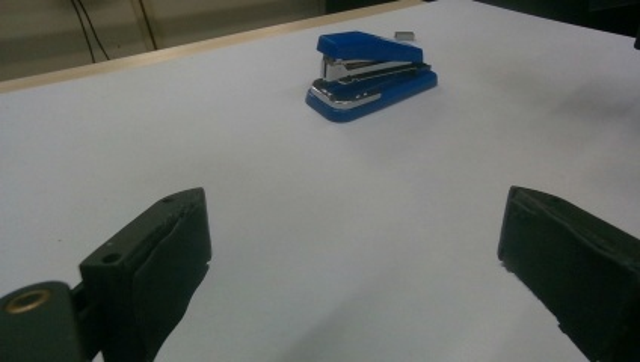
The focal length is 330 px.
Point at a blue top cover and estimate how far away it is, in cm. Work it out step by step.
Pixel: (353, 44)
Endpoints: (369, 59), (370, 35)
Apparent size = √((370 - 369)² + (59 - 35)²) = 24 px
Real size ≈ 2.0 cm
Distance from the camera = focal length × real size / apparent size = 330 × 2.0 / 24 = 27.5 cm
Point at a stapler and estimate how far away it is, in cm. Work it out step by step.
Pixel: (376, 71)
Endpoints: (372, 35), (372, 112)
Apparent size = 112 - 35 = 77 px
Real size ≈ 6.3 cm
Distance from the camera = focal length × real size / apparent size = 330 × 6.3 / 77 = 27.0 cm
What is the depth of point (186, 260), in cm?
7.8
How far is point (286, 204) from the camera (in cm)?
20.7
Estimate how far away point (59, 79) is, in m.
0.374
